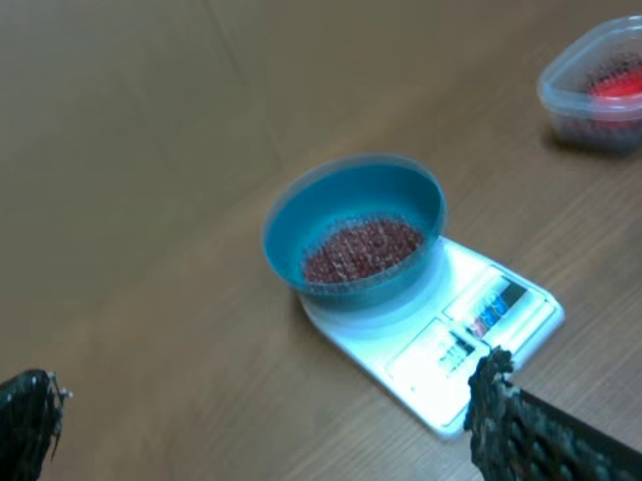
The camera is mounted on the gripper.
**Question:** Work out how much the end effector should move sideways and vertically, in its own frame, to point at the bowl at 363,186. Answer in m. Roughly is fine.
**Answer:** Go 0.10m right and 0.08m down.

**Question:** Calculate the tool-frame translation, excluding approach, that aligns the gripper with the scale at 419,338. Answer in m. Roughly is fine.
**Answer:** Shift 0.13m right and 0.17m down.

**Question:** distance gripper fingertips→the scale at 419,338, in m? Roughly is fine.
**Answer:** I'd put it at 0.31m.

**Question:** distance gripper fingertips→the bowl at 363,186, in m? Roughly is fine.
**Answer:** I'd put it at 0.39m.

